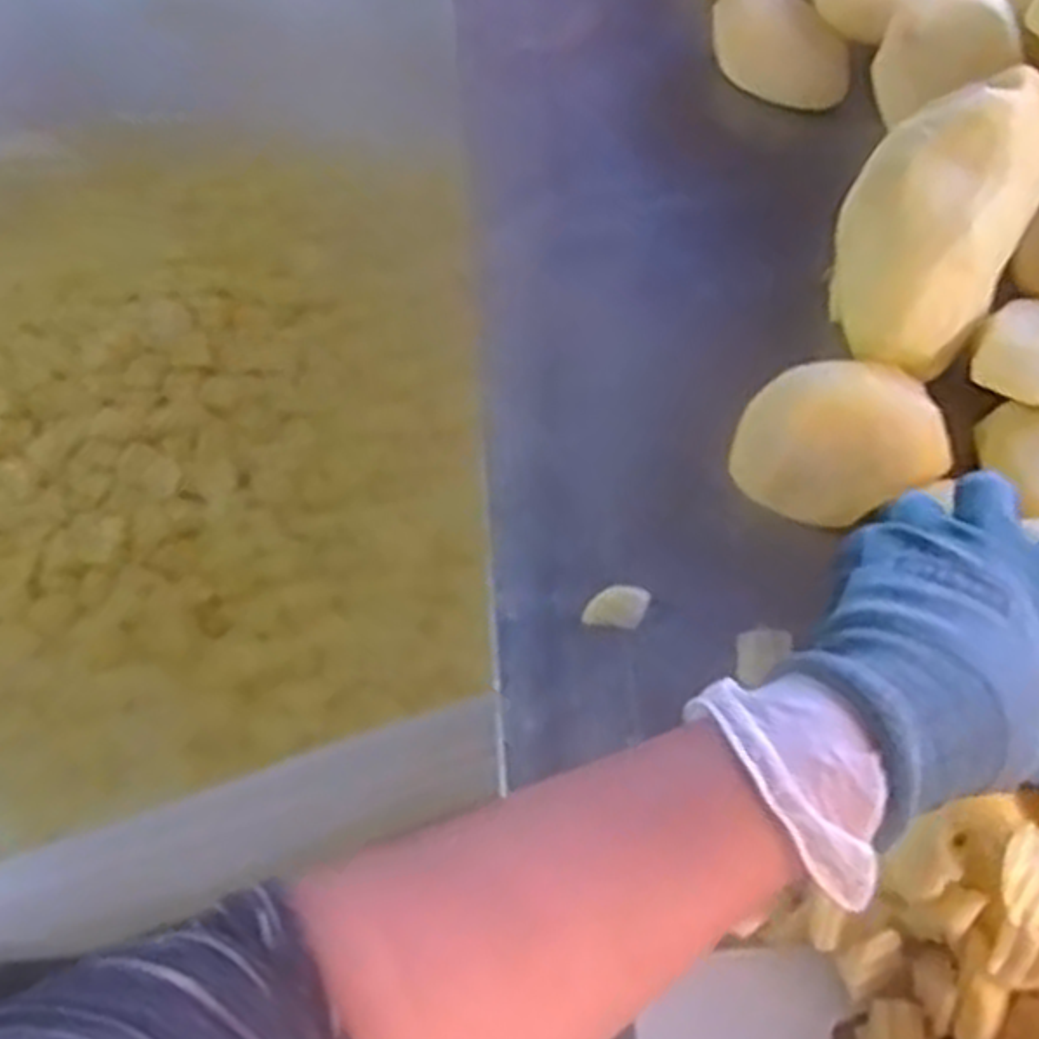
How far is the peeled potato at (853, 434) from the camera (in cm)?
54.6
